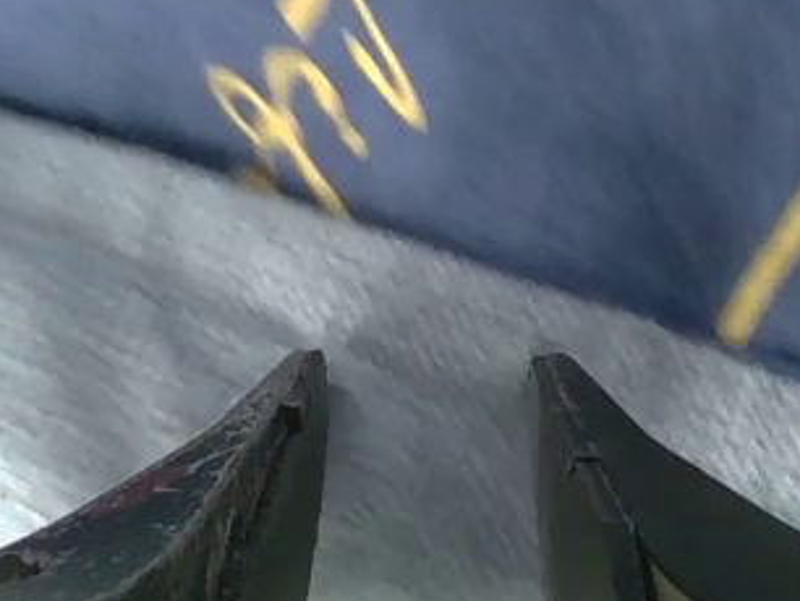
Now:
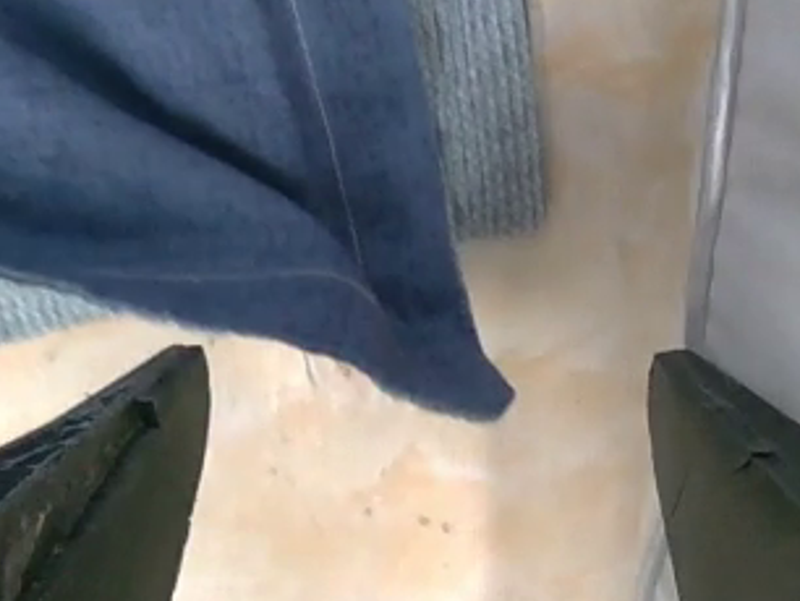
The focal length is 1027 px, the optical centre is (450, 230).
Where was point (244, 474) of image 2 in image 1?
out of view
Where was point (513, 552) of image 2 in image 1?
out of view
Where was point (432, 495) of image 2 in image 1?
out of view
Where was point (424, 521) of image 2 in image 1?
out of view
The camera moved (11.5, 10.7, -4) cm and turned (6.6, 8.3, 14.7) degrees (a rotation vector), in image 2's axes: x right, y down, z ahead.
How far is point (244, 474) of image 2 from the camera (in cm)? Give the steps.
Same point in image 1: out of view, so can't triangulate
Estimated depth ≈ 24.4 cm
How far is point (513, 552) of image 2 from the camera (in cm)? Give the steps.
Same point in image 1: out of view, so can't triangulate
Estimated depth ≈ 24.9 cm
